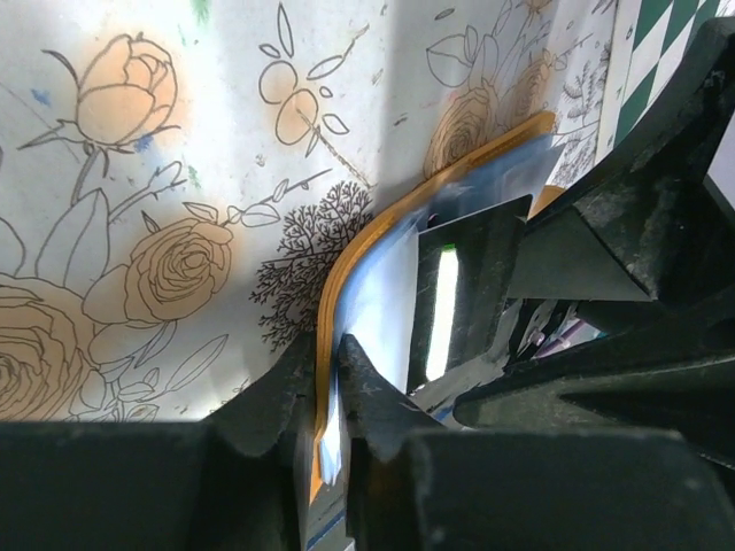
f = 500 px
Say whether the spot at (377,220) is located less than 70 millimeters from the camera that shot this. No
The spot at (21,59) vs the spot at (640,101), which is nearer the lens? Should be the spot at (21,59).
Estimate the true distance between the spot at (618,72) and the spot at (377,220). About 175 millimeters.
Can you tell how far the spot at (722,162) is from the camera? 173 millimeters from the camera.
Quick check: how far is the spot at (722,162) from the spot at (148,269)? About 183 millimeters apart.
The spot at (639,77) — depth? Estimated at 274 millimeters.
